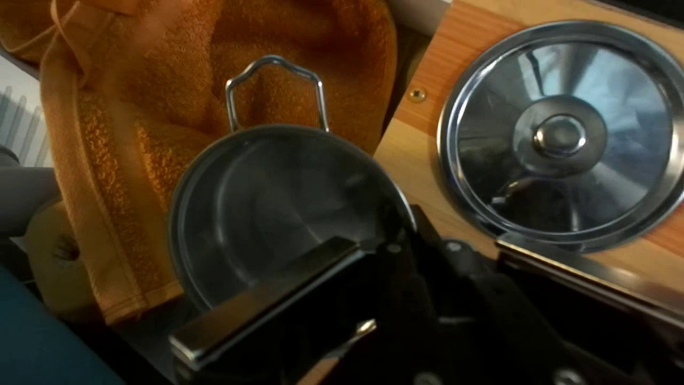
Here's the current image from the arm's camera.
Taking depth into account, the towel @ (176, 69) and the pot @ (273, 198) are 5 in apart.
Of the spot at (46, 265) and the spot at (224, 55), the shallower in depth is the spot at (46, 265).
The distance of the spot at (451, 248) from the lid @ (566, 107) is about 3 in.
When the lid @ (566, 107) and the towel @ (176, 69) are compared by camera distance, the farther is the towel.
